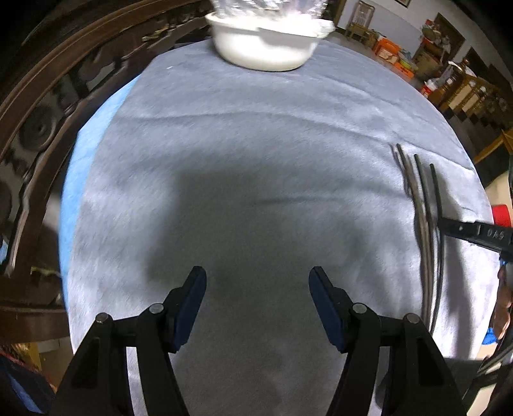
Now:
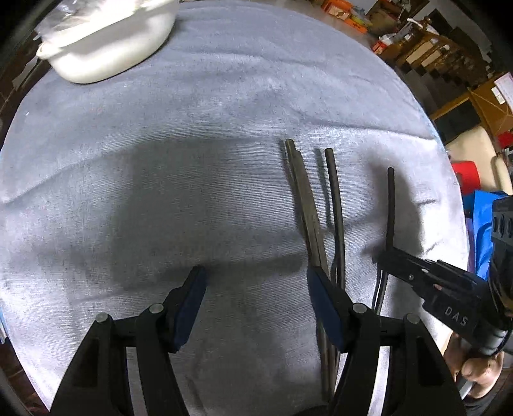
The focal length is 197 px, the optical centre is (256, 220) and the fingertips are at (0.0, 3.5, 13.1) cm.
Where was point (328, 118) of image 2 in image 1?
[410, 140]
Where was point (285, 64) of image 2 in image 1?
[381, 101]
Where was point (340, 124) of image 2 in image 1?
[416, 145]
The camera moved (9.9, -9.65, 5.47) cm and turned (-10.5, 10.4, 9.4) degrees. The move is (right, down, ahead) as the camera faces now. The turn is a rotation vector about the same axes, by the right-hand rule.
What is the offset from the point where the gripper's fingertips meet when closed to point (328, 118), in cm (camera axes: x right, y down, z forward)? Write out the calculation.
In image 1: (410, 140)
Lens distortion: too large to triangulate
Depth ≈ 17.2 cm
Right of the camera ≈ 7.4 cm
Down from the camera ≈ -10.4 cm
From the fingertips = (right, down, depth) − fingertips = (7.4, -10.4, 17.2) − (0.0, 3.5, 13.1) = (7.4, -13.9, 4.1) cm
Between the fingers? no
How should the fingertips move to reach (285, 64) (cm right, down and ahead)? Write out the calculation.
In image 1: (381, 101)
Lens distortion: too large to triangulate
Depth ≈ 17.6 cm
Right of the camera ≈ 3.4 cm
Down from the camera ≈ -18.3 cm
From the fingertips = (right, down, depth) − fingertips = (3.4, -18.3, 17.6) − (0.0, 3.5, 13.1) = (3.4, -21.8, 4.5) cm
Between the fingers? no
